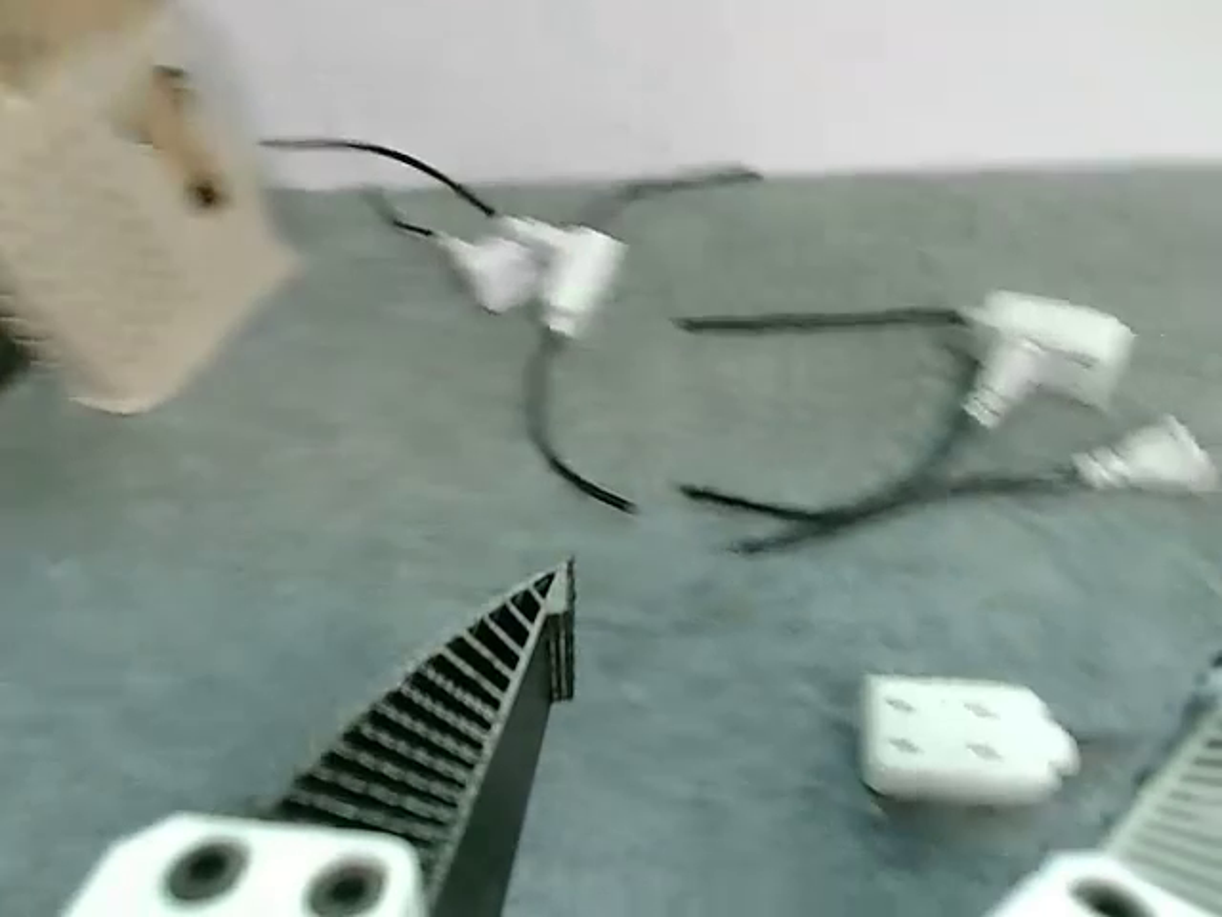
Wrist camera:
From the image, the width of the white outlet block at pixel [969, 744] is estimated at 3 centimetres.
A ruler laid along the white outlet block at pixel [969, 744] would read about 6 centimetres.
